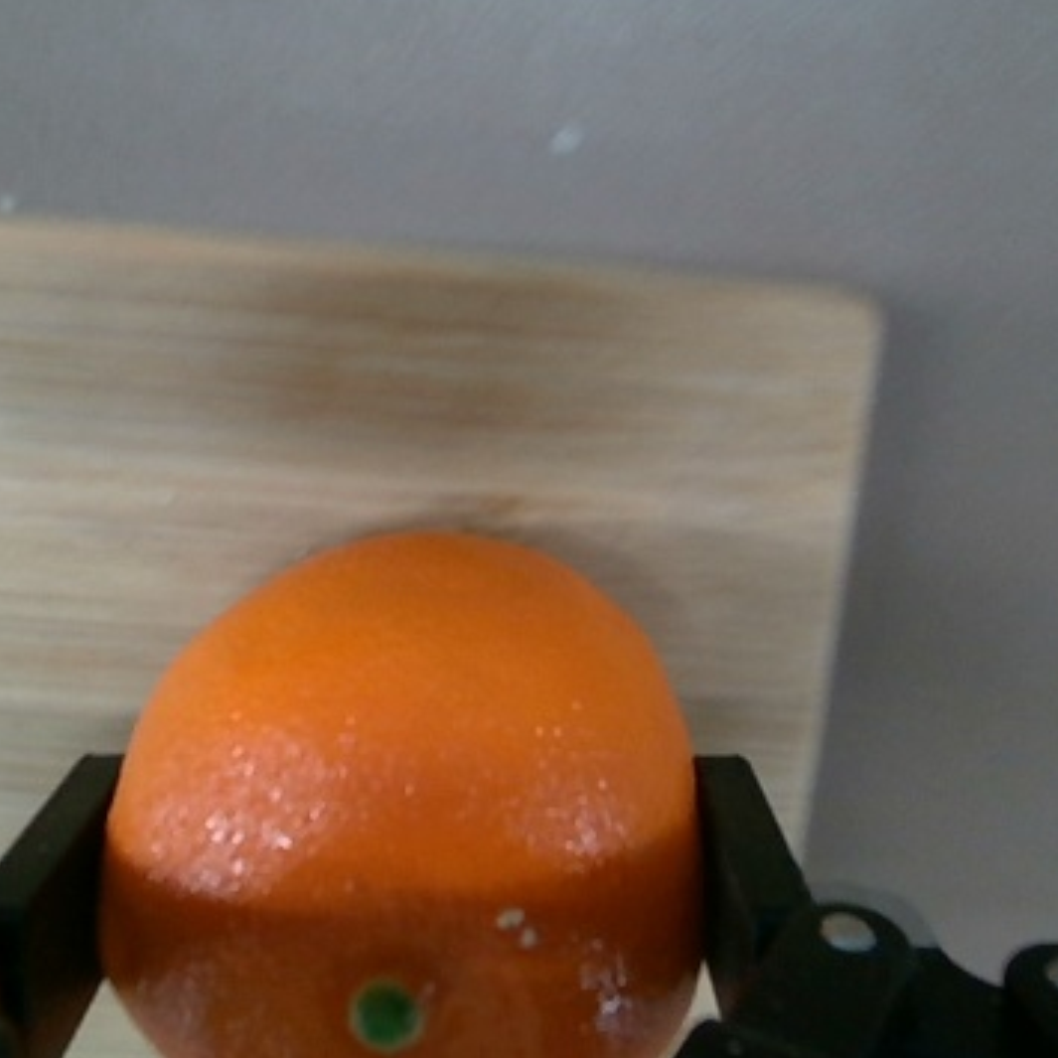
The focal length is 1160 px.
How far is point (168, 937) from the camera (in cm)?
12.5
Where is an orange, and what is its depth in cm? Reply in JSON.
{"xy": [400, 827], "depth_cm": 12.1}
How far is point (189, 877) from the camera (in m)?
0.125
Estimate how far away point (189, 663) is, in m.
0.142
